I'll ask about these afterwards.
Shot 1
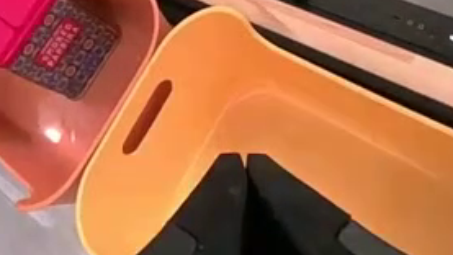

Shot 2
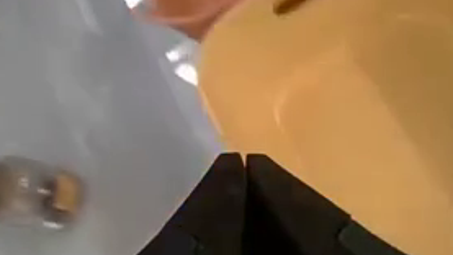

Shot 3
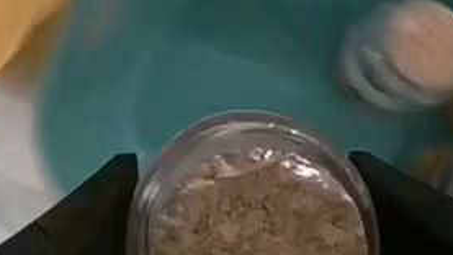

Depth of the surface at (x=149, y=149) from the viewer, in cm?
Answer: 24.7 cm.
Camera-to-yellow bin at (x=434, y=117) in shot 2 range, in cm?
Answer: 28.4 cm.
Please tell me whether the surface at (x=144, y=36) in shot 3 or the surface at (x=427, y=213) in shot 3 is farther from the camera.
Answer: The surface at (x=144, y=36) in shot 3.
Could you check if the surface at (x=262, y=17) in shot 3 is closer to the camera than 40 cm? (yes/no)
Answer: Yes.
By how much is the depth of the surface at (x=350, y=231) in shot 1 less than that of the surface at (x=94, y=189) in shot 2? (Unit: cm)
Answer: 27.0 cm.
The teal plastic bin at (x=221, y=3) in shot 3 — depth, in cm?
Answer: 25.1 cm.
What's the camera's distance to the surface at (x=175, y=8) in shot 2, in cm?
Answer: 31.4 cm.
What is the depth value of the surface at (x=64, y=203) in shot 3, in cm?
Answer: 8.1 cm.
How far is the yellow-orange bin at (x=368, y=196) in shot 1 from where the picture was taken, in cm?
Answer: 30.3 cm.
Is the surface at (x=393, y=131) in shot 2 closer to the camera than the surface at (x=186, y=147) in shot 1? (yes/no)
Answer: Yes.
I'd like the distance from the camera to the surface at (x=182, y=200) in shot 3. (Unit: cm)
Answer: 8.0 cm.
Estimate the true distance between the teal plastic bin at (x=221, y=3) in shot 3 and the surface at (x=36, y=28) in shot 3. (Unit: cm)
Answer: 10.7 cm.
